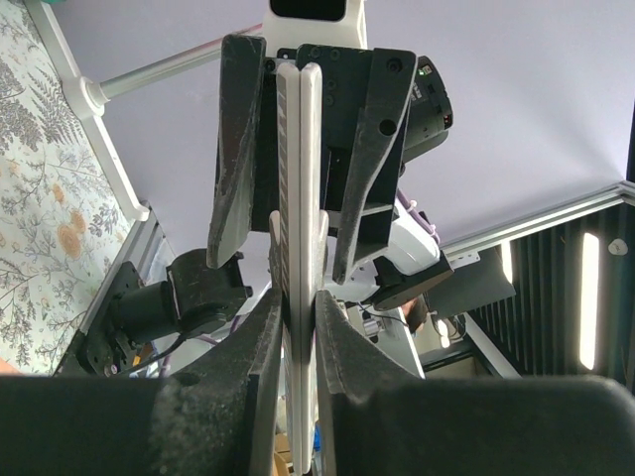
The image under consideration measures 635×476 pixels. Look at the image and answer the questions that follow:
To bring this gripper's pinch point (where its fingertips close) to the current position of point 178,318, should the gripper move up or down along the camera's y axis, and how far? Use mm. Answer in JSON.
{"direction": "down", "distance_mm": 67}

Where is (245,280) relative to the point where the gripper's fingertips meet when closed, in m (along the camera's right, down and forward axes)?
(-0.079, 0.030, 0.356)

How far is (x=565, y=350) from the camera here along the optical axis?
3657 mm

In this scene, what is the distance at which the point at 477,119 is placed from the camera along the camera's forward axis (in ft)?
2.57

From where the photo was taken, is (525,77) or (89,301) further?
(525,77)

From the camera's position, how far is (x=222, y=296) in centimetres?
45.2

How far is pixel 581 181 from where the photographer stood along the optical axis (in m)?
0.87

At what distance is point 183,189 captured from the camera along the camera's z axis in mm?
757

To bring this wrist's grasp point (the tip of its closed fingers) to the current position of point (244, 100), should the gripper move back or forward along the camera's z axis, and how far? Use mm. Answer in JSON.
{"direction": "forward", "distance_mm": 52}

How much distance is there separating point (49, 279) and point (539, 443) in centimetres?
44.7

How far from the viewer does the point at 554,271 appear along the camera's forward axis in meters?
3.60

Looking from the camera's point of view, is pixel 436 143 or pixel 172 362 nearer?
pixel 436 143

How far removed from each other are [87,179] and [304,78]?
0.53 metres

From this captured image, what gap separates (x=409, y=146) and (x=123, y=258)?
425 millimetres

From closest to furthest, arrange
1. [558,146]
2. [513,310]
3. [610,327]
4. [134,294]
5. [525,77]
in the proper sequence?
1. [134,294]
2. [525,77]
3. [558,146]
4. [610,327]
5. [513,310]

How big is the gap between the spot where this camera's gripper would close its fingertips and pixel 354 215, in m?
0.04

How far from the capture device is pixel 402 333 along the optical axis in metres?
1.05

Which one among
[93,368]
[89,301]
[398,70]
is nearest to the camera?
[398,70]

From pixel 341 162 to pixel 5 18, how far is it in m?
0.49

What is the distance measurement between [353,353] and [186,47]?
2.276ft

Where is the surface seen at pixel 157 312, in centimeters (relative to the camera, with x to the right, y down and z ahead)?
(-17.7, 8.3, 46.5)

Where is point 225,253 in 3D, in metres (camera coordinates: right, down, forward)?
(-0.037, 0.006, 0.173)

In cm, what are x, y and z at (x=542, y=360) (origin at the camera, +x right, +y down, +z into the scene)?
(207.9, 113.6, 396.5)

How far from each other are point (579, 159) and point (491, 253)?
1.033ft

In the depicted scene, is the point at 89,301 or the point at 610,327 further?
the point at 610,327

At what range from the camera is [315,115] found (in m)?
0.11

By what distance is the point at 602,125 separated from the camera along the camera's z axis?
0.82 meters
